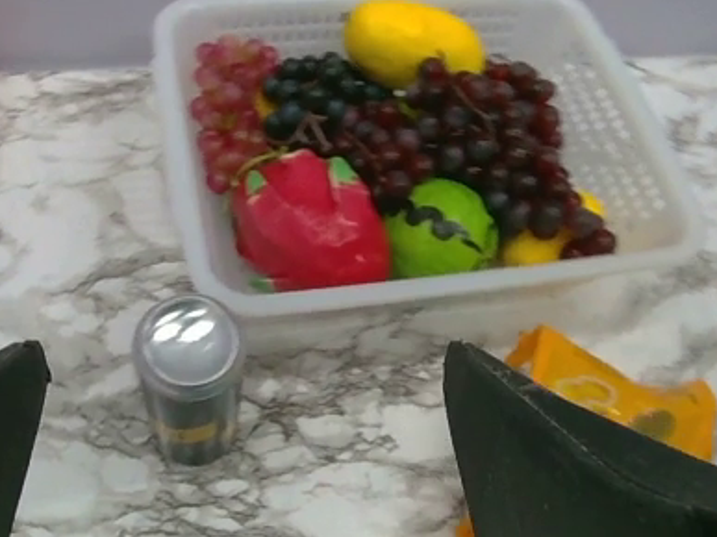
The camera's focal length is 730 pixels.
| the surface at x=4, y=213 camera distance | 522 mm |
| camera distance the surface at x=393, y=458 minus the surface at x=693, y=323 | -108 mm |
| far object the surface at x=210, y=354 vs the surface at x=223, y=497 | The surface at x=223, y=497 |
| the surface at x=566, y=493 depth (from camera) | 92 mm |
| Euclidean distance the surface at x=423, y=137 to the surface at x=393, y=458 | 221 mm |
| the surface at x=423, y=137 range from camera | 518 mm |
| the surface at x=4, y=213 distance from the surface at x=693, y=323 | 542 mm |
